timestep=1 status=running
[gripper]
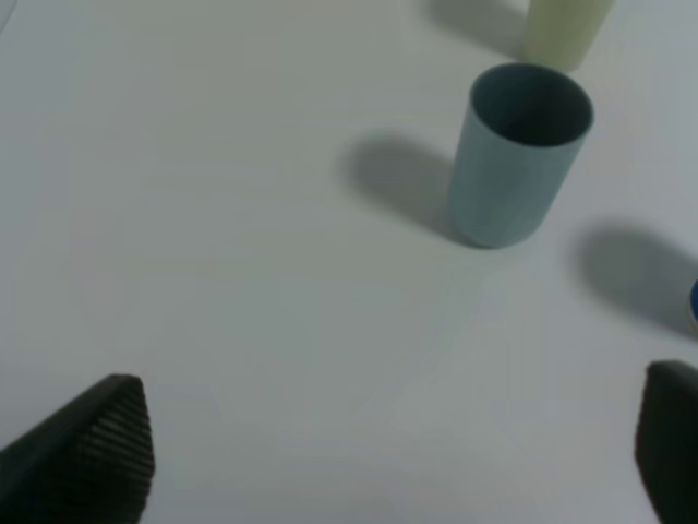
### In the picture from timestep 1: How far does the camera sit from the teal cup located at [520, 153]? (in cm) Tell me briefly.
Depth: 34.5 cm.

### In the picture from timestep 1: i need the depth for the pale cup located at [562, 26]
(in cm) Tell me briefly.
50.3 cm or so.

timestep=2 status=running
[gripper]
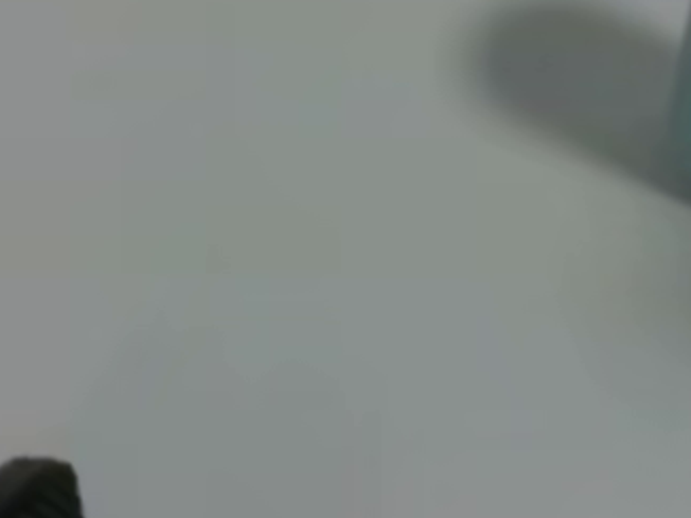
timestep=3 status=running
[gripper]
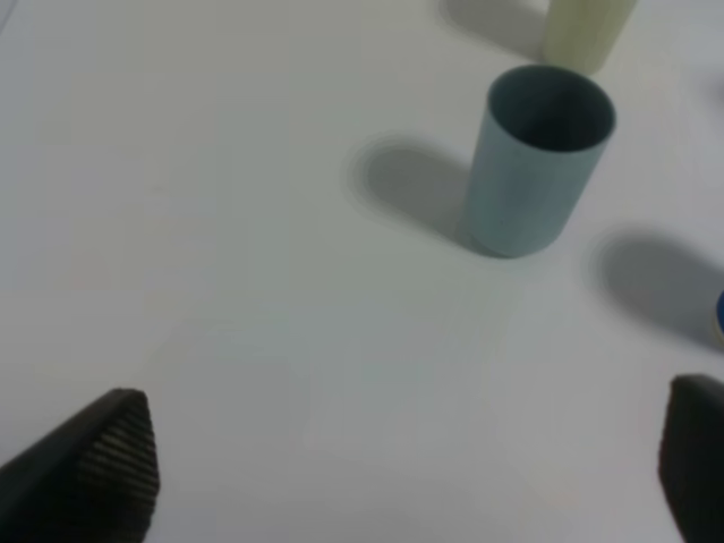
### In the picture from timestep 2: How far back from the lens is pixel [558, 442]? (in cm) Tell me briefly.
Depth: 35.6 cm.

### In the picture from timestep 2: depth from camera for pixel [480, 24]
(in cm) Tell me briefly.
Depth: 46.7 cm.

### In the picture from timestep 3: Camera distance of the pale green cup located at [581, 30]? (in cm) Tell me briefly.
The depth is 50.5 cm.

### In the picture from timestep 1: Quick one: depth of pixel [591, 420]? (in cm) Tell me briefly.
Close to 34.4 cm.

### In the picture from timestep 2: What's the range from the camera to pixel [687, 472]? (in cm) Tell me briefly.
Roughly 34.9 cm.

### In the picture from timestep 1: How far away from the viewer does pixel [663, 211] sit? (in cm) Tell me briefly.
44.8 cm.

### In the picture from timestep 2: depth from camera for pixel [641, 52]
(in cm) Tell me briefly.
45.7 cm or so.

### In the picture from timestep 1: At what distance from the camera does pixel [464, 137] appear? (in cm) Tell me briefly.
Close to 38.1 cm.

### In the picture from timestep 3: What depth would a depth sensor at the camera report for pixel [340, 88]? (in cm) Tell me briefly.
That's 51.7 cm.

